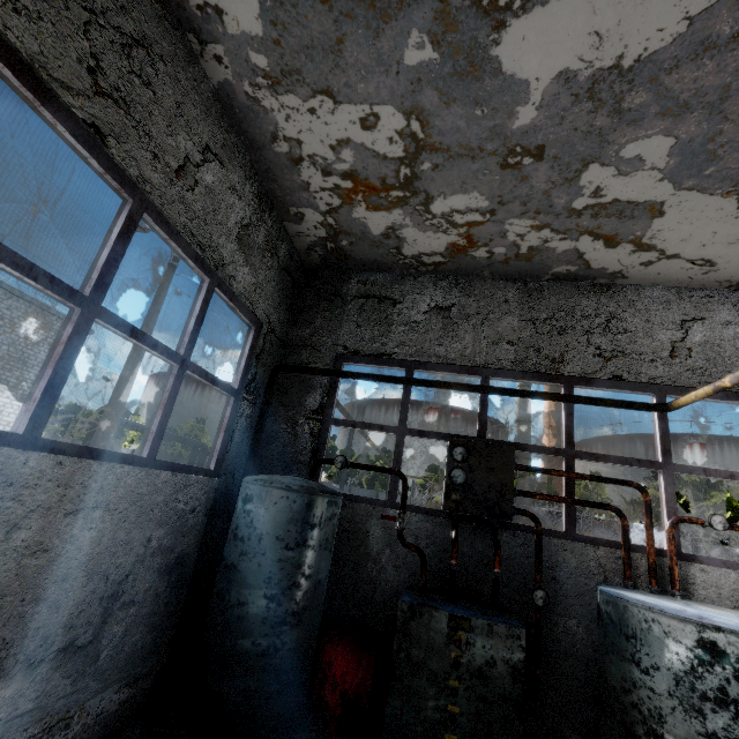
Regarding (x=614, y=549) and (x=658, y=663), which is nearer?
(x=658, y=663)

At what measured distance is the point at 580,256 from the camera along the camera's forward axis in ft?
19.7

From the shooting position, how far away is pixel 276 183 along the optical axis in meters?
5.59

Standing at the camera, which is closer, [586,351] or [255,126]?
[255,126]

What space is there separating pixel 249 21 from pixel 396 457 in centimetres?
568

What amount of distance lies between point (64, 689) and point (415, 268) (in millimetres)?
7031

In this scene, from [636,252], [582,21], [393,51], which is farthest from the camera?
[636,252]

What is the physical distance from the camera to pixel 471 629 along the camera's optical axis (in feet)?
13.8

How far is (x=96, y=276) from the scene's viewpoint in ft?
10.6

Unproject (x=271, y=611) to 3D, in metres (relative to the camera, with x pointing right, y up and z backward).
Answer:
(-1.12, -2.78, -4.25)

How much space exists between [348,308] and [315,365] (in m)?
1.28

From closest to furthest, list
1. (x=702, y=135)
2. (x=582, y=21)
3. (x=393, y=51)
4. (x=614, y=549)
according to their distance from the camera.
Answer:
(x=582, y=21) → (x=393, y=51) → (x=702, y=135) → (x=614, y=549)

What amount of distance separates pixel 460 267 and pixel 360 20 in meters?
3.96

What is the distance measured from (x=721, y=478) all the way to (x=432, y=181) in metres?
5.85

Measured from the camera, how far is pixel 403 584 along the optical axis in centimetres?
534

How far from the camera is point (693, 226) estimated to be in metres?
5.09

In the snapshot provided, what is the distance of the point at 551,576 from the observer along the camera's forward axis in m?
5.11

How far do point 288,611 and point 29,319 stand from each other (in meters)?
29.5

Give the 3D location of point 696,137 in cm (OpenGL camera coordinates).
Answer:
(355, 251, -400)

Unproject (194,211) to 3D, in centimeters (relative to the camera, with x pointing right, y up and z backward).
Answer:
(-202, 182, -427)

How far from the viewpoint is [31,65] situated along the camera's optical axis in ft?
8.43

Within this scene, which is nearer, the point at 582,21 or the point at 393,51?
the point at 582,21

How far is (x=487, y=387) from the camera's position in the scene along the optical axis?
5.50 m
